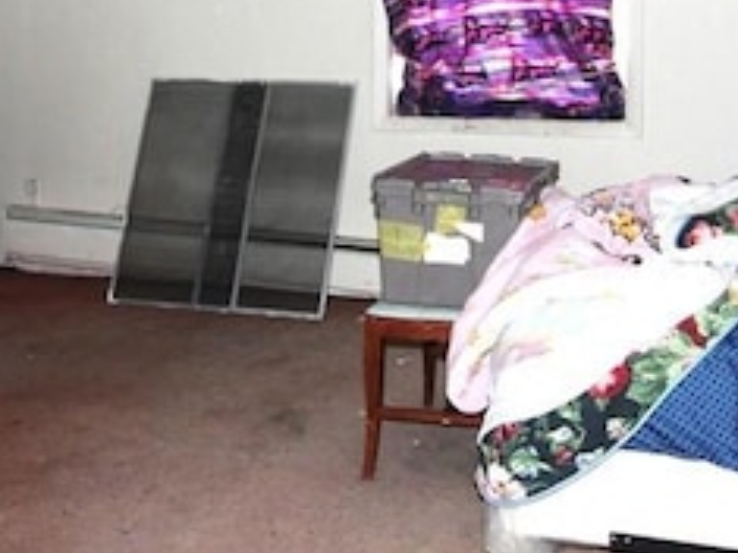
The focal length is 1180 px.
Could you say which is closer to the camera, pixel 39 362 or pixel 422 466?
pixel 422 466

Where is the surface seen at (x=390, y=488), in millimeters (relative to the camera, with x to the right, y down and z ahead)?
(58, 520, 3050)

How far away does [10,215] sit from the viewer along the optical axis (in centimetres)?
529

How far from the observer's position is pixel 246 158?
4755 millimetres

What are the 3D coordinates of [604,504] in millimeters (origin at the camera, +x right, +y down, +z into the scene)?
(463, 439, 2379)

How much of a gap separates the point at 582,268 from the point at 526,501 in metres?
0.50

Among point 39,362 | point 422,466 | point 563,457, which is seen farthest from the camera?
point 39,362

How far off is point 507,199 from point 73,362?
5.60 ft

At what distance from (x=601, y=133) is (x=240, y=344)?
5.06 ft

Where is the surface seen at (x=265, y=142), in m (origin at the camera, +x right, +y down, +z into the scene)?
(-0.41, -0.54, 4.74)

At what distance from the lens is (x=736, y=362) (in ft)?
7.51

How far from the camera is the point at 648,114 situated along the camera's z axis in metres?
4.34

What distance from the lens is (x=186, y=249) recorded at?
477 centimetres

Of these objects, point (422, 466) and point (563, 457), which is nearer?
point (563, 457)

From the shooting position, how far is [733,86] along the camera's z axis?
4.22 metres

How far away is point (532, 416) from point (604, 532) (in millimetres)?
282

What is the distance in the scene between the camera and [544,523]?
242cm

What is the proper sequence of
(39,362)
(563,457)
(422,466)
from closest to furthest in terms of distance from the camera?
(563,457) < (422,466) < (39,362)

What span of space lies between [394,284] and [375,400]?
1.04ft

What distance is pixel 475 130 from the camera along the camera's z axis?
4.57m

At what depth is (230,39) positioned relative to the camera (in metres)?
4.83

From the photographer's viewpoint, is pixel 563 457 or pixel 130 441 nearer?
pixel 563 457

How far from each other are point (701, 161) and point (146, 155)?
223cm
